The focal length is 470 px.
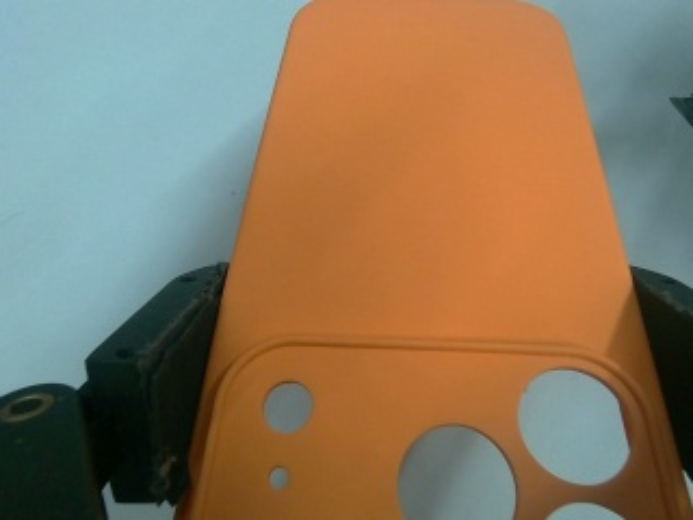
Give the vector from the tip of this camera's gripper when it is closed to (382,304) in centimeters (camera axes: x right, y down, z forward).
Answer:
(-1.1, 0.0, -3.1)

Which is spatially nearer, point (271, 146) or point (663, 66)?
point (271, 146)

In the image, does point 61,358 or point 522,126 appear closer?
point 522,126

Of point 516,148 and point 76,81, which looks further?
point 76,81

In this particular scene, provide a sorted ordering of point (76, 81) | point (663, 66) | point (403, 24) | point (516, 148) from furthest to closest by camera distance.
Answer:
point (663, 66) → point (76, 81) → point (403, 24) → point (516, 148)

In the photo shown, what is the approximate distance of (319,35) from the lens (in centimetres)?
12.2

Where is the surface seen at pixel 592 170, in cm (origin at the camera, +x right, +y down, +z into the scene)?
(5.1, -1.9, 9.5)

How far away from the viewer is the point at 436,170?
0.095 meters

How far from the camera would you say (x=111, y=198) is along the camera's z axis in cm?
18.1

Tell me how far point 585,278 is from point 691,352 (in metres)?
0.020

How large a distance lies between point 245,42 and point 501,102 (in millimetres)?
155

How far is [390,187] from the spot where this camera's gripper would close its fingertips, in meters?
0.030

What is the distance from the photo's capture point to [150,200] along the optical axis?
0.594ft

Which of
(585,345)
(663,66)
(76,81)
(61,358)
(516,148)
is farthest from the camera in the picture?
(663,66)

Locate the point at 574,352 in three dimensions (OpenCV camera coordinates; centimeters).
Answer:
(3.9, 1.6, 7.7)

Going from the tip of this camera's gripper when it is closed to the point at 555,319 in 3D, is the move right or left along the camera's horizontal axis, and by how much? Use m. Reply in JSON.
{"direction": "right", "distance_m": 0.019}

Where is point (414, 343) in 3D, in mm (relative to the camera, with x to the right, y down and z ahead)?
(11, 14, 77)

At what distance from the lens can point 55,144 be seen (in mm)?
191

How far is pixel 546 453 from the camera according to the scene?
14.7 cm

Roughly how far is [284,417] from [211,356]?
2.78 inches

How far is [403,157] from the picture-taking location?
97 mm

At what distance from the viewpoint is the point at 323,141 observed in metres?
0.099

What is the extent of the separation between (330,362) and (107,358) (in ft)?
0.104

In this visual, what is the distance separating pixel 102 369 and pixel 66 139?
16.3 cm

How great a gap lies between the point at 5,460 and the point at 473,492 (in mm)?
126

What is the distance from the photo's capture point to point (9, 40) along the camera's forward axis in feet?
0.699

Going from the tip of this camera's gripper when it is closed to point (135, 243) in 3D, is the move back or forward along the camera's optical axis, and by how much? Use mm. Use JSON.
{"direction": "forward", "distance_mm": 61}
